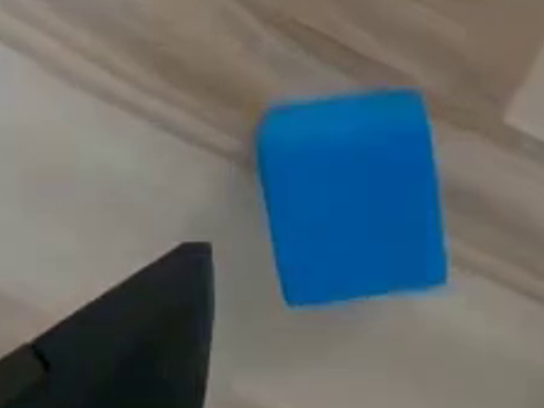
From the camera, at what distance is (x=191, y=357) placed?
0.314 ft

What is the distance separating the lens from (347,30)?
0.515ft

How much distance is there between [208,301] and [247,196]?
6.9 cm

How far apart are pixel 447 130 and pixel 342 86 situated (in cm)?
2.4

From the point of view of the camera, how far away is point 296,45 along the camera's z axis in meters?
0.159

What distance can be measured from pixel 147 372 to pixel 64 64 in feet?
0.326

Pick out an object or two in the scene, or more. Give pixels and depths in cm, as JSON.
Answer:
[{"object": "blue cube", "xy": [350, 194], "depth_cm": 13.5}]

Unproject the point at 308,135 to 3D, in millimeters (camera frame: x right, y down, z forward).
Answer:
(7, -12, 135)

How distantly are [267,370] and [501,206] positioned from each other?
64 millimetres

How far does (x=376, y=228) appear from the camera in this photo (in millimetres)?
136

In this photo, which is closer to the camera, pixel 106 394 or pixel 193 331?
pixel 106 394

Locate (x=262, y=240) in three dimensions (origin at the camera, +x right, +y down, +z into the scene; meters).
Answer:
(-0.002, 0.008, 0.174)

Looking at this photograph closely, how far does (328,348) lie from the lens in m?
0.181

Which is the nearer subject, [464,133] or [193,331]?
[193,331]

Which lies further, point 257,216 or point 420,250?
point 257,216

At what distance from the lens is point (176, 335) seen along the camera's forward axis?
90 mm

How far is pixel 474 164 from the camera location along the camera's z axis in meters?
0.164

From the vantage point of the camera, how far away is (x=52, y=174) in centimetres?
17.3
